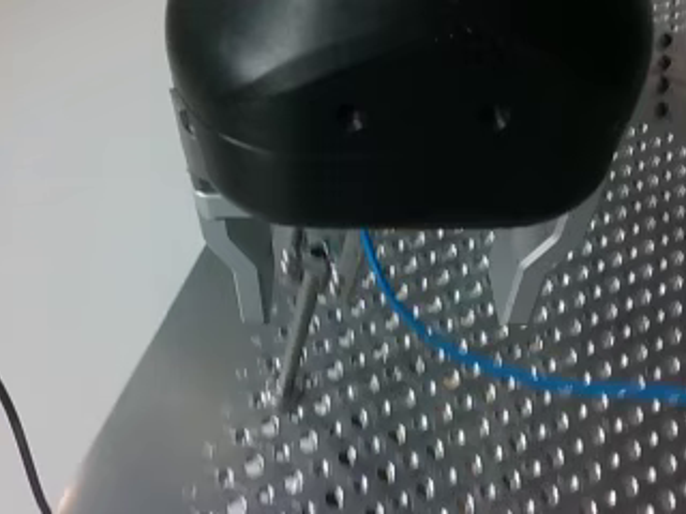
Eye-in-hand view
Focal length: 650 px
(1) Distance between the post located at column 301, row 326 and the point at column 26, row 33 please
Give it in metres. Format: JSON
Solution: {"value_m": 0.314}
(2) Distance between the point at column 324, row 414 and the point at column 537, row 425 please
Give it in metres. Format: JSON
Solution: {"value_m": 0.112}
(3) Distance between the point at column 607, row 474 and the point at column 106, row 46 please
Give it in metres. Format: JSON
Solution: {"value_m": 0.405}
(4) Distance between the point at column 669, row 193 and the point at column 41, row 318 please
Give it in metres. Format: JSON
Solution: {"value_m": 0.402}
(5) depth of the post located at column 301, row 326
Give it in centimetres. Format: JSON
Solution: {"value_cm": 26.4}
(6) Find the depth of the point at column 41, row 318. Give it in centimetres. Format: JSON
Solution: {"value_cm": 32.8}
